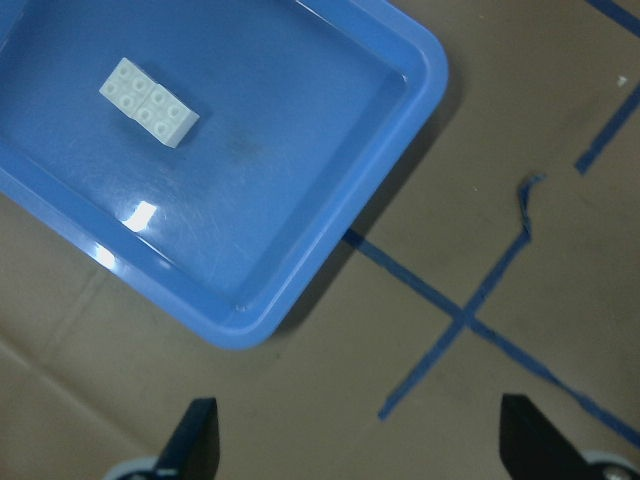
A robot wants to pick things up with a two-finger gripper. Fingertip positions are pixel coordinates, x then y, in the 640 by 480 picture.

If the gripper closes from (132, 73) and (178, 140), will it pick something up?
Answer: No

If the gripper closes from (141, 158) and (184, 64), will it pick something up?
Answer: Yes

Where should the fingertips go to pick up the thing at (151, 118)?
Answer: [[133, 133], [175, 76]]

